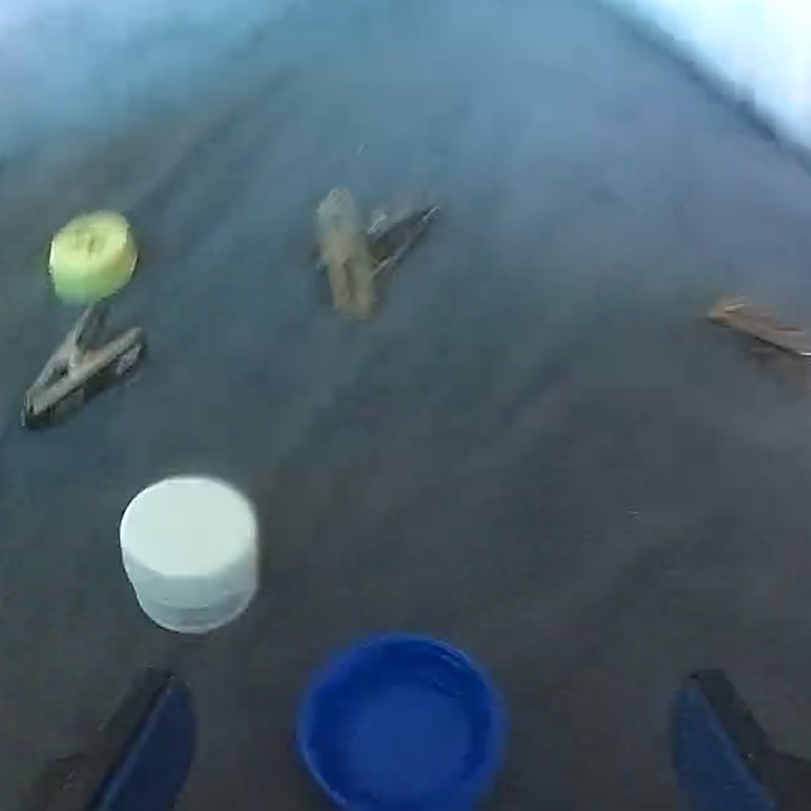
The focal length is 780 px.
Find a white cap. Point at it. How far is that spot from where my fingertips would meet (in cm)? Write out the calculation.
Where the fingertips would meet: pixel (437, 688), depth ≈ 12.9 cm
White cap: pixel (188, 554), depth ≈ 15.6 cm
Ahead = object depth - fingertip depth = 15.6 - 12.9 = 2.7 cm
Right of the fingertips ≈ -5.1 cm
Down from the fingertips ≈ -2.0 cm
Total distance = √(ahead² + right² + down²) = √(2.7² + (-5.1)² + (-2.0)²) = 6.1 cm
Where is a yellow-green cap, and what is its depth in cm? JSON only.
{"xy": [93, 256], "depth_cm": 23.1}
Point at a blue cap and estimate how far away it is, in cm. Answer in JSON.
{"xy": [403, 731], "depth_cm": 15.0}
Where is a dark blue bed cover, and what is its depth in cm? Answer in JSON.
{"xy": [559, 503], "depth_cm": 18.8}
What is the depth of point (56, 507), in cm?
18.3
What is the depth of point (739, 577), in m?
0.175
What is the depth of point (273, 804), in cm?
14.1
